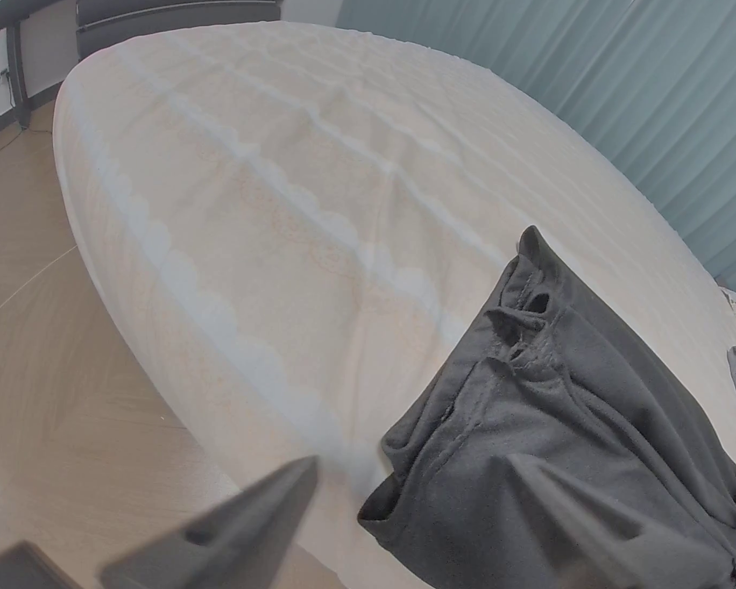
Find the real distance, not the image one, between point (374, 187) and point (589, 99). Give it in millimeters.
1599 mm
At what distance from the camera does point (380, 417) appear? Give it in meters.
0.099 m
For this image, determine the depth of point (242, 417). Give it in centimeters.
9.5 cm
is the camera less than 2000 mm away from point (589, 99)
yes
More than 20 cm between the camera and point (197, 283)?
no
